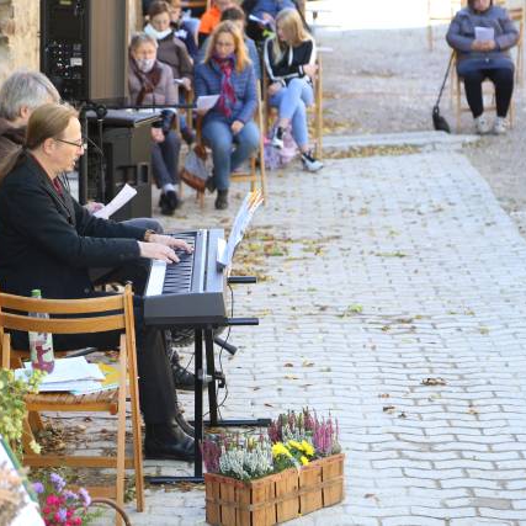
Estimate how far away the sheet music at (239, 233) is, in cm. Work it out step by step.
Opposite edges: (257, 189), (218, 268)
Physical span ≈ 33.1 cm
Span in the image = √((257 − 218)² + (268 − 189)²) = 88 px
Focal length ≈ 2490 px
Depth = focal length × physical span ÷ span in the image = 2490 × 33.1 ÷ 88 = 936.6 cm
